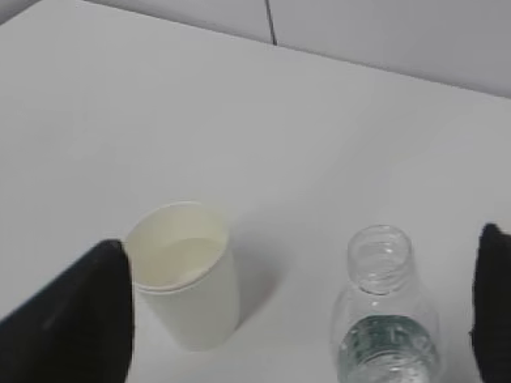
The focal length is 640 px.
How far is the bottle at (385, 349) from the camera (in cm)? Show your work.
Actual size ≈ 5.4 cm
Edge pixels: (336, 357), (440, 342)
Size in pixels = √((440 - 336)² + (357 - 342)²) = 105 px
Distance from the camera = focal length × actual size / size in pixels = 640 × 5.4 / 105 = 32.9 cm
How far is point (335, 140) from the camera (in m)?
0.621
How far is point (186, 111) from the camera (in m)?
0.696
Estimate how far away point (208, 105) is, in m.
0.698
